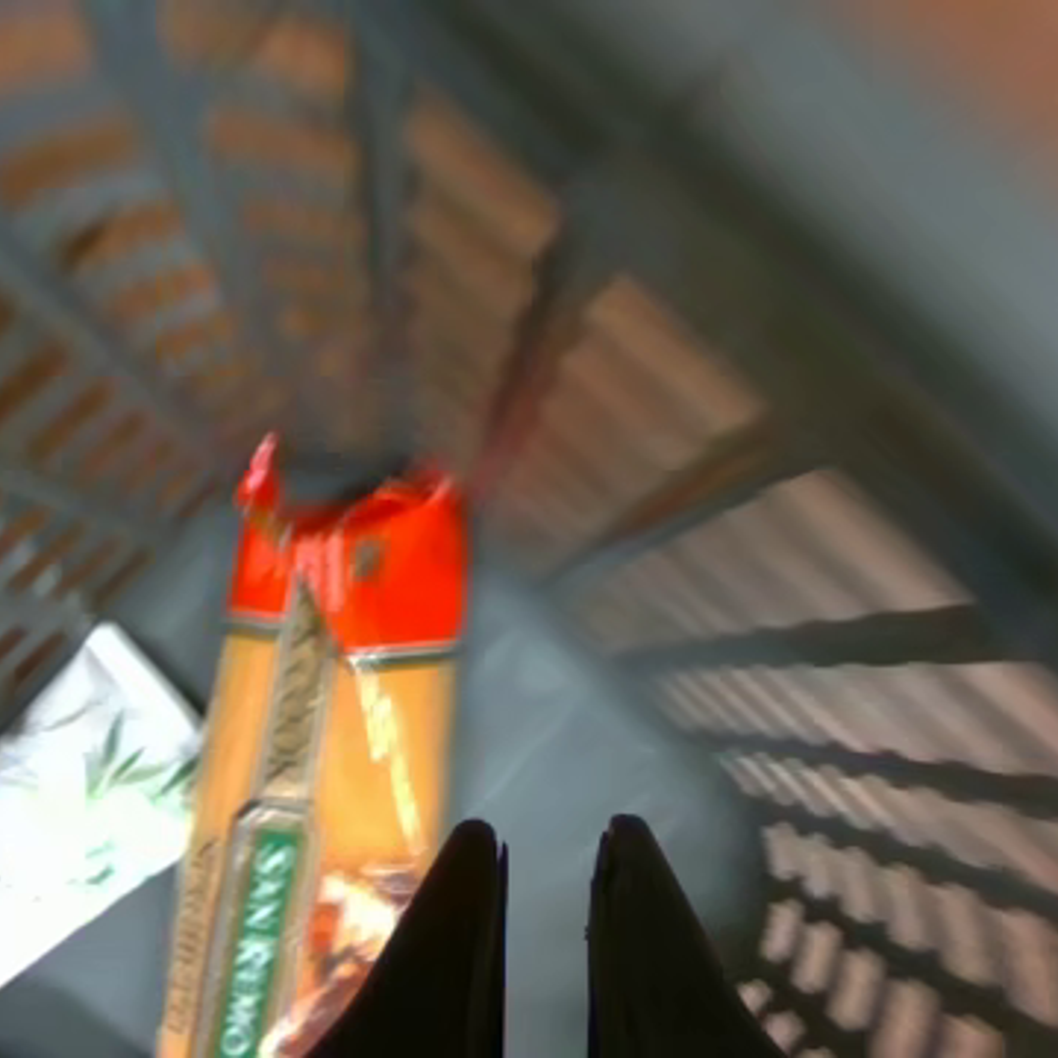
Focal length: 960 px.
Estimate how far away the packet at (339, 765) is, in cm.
28.2
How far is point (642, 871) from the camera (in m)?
0.078
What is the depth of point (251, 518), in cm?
29.9
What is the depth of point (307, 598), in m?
0.277
